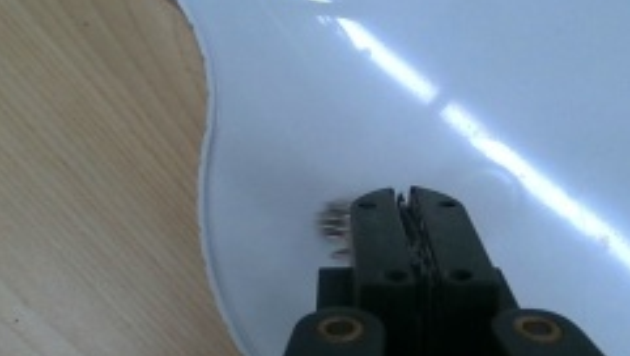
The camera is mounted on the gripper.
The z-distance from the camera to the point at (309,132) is 16.6 cm.
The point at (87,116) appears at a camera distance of 19.3 cm.
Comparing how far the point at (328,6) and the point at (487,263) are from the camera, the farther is the point at (328,6).
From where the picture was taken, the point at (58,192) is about 19.4 cm away.
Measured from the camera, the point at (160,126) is 18.9 cm away.
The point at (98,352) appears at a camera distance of 19.0 cm.
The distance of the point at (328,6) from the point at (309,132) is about 3.7 cm.
